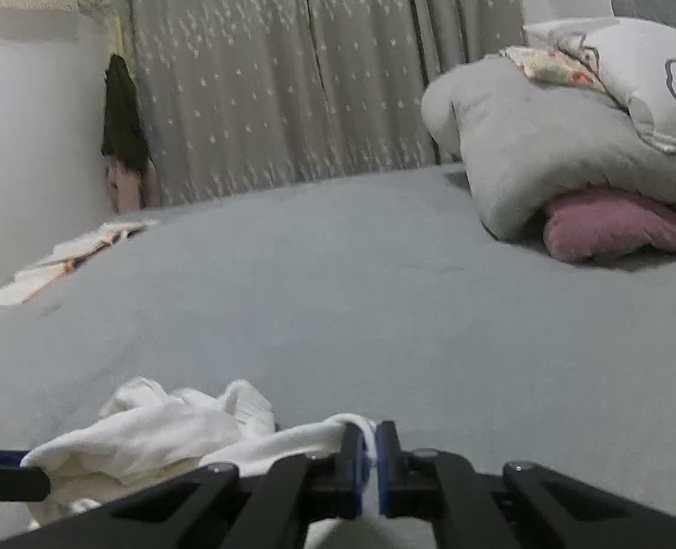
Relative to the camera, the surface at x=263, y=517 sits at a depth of 66 millimetres.
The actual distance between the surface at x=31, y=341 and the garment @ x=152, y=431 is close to 571 millimetres.
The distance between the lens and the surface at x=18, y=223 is 1752 millimetres.
